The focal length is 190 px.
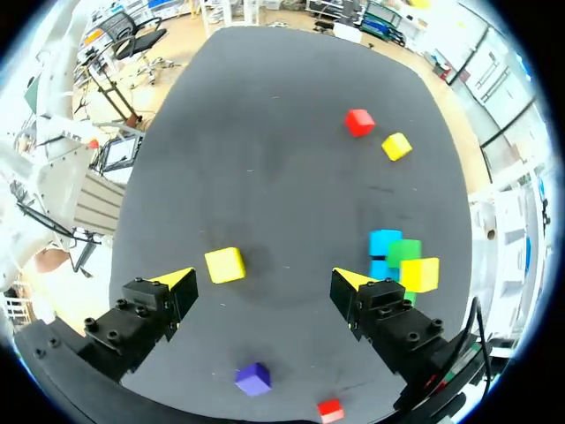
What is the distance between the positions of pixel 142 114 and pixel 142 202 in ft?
4.955

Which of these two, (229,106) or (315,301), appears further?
(229,106)

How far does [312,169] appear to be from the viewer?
234 mm

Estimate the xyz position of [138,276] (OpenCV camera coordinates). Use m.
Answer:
(-0.172, 0.092, 0.186)

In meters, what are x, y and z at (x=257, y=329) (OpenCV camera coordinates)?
(-0.015, 0.143, 0.180)

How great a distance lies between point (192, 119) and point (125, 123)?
145.9cm

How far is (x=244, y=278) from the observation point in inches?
7.70

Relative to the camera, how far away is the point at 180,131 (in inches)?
9.54

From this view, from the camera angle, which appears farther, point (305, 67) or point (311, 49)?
point (311, 49)

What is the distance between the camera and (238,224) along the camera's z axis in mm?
211

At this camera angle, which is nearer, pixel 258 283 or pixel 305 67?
pixel 258 283

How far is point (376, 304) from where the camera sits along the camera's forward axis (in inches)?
2.38

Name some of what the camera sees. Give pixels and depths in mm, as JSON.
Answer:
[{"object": "loose yellow cube", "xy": [225, 263], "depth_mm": 169}, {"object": "green cube", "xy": [403, 253], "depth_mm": 152}]

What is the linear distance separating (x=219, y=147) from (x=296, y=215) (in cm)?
13.4

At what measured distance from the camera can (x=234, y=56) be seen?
0.298 m

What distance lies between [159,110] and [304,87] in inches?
10.14

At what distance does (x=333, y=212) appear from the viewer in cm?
22.0

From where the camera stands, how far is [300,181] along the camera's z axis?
0.228m
